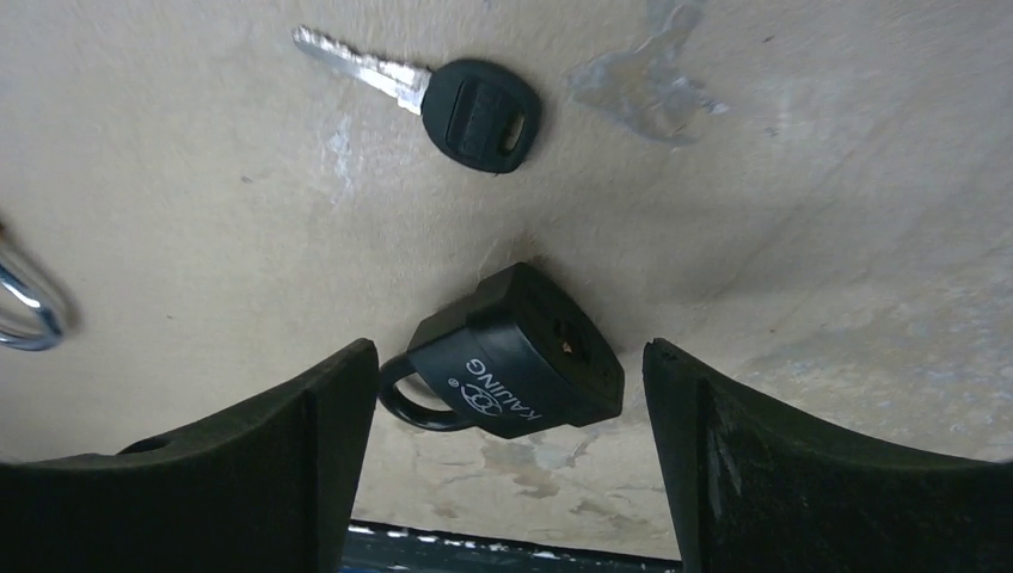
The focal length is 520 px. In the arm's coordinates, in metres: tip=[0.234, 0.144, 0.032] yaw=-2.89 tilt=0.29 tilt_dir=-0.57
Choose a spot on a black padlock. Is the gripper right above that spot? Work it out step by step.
Black padlock: at (507, 364)
Spot straight below the gripper: (510, 347)
Error right in the image ≈ -0.001 m
Error up in the image ≈ -0.003 m
Image right, in the arm's axes = (cos(yaw), sin(yaw)) = (cos(-2.89), sin(-2.89)) = (-0.969, -0.249)
Image up, in the arm's axes = (-sin(yaw), cos(yaw)) = (0.249, -0.969)
Move = error right · image right + error up · image up = -0.001 · (-0.969, -0.249) + (-0.003) · (0.249, -0.969) = (0.000, 0.003) m
Goal = tip + move = (0.234, 0.144) + (0.000, 0.003) = (0.234, 0.147) m
Length of the move = √(0.000² + 0.003²) = 0.003 m
Lined up (within 0.02 m)? 0.003 < 0.02, so yes
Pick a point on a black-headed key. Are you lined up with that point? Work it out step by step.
Black-headed key: at (478, 114)
Spot straight below the gripper: (510, 347)
Error right in the image ≈ -0.011 m
Error up in the image ≈ 0.061 m
Image right, in the arm's axes = (cos(yaw), sin(yaw)) = (cos(-2.89), sin(-2.89)) = (-0.969, -0.249)
Image up, in the arm's axes = (-sin(yaw), cos(yaw)) = (0.249, -0.969)
Move = error right · image right + error up · image up = -0.011 · (-0.969, -0.249) + 0.061 · (0.249, -0.969) = (0.026, -0.056) m
Goal = tip + move = (0.234, 0.144) + (0.026, -0.056) = (0.260, 0.088) m
Length of the move = √(0.026² + (-0.056)²) = 0.062 m
Lined up (within 0.02 m)? 0.062 ≥ 0.02, so no
